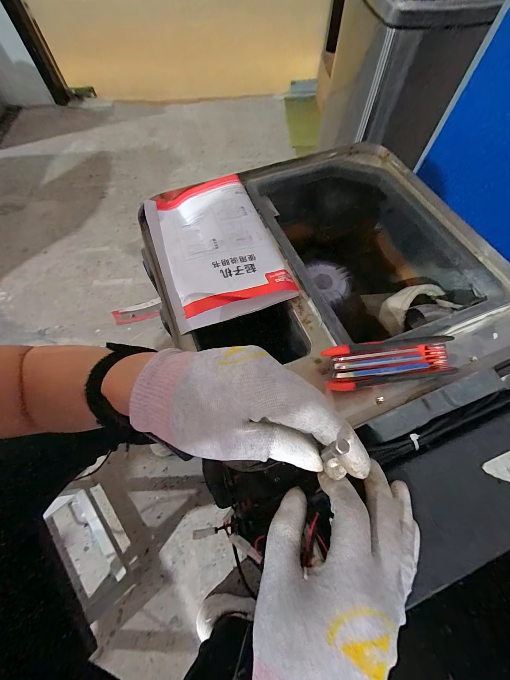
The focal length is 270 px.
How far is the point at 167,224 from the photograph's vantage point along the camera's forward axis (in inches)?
13.41

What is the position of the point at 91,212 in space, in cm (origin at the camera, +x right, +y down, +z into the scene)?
(-73.5, -57.9, 121.2)

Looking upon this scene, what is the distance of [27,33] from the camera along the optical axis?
133.6 cm

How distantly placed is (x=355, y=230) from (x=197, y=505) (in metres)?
0.771

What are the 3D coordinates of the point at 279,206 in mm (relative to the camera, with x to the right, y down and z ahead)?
(39, -212, 426)

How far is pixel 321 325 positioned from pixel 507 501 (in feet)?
0.686

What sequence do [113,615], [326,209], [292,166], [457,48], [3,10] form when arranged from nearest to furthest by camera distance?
[292,166], [326,209], [457,48], [113,615], [3,10]

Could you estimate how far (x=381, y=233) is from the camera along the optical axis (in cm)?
47.1

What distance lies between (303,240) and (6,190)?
1.557 m

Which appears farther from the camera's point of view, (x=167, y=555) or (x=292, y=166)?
(x=167, y=555)

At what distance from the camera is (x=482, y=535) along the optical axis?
8.22 inches

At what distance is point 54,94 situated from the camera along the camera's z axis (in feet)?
5.112

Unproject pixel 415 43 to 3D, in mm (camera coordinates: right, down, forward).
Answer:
(306, -564, 510)

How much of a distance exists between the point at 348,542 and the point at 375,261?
0.459 meters

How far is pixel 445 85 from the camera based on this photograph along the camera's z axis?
0.584 m

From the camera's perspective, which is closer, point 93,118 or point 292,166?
point 292,166

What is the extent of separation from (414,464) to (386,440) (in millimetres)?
27

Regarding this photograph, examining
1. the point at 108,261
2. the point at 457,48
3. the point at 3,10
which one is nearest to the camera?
the point at 457,48

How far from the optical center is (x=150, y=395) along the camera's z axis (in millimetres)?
158

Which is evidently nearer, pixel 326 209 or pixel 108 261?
pixel 326 209

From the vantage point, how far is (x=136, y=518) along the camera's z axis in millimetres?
729

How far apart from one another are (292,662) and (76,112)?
7.853 ft

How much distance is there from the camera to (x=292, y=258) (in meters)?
0.328
